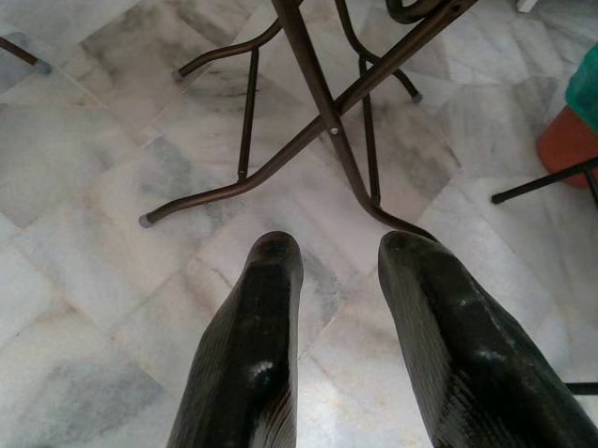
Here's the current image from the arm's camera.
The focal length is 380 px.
Ranking the dark metal table legs located at (x=323, y=111) and the spot at pixel (x=491, y=133) by depth, the farther comes out as the spot at pixel (x=491, y=133).
The camera sees the spot at pixel (x=42, y=374) at a depth of 64.4 centimeters.
The spot at pixel (x=54, y=292) lies at roughly 70.6 centimeters from the camera.
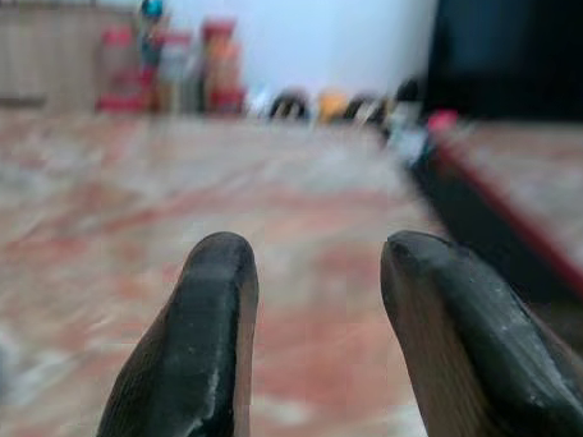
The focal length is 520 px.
Ranking the spot at pixel (x=97, y=344) and the spot at pixel (x=41, y=55) by depth, the farther comes out as the spot at pixel (x=41, y=55).
The camera sees the spot at pixel (x=453, y=150) at a depth of 83.1 centimeters.
The spot at pixel (x=294, y=375) lies at roughly 26.0 centimeters from the camera.
